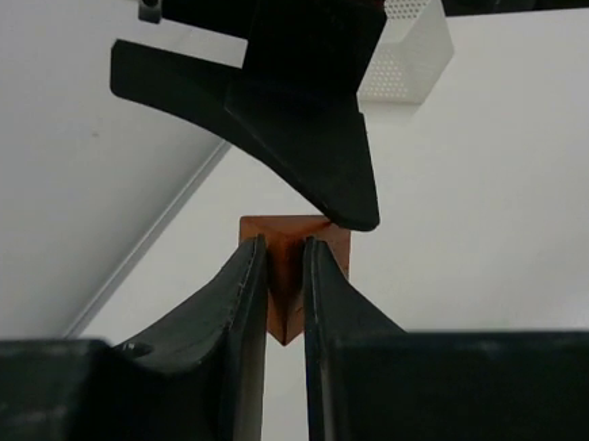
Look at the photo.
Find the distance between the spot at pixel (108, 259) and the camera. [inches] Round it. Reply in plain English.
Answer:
From the viewpoint of this photo, the spot at pixel (108, 259) is 31 inches away.
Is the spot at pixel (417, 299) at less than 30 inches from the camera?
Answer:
Yes
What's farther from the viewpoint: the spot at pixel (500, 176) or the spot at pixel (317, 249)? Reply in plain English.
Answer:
Between the spot at pixel (500, 176) and the spot at pixel (317, 249), the one lying at greater depth is the spot at pixel (500, 176).
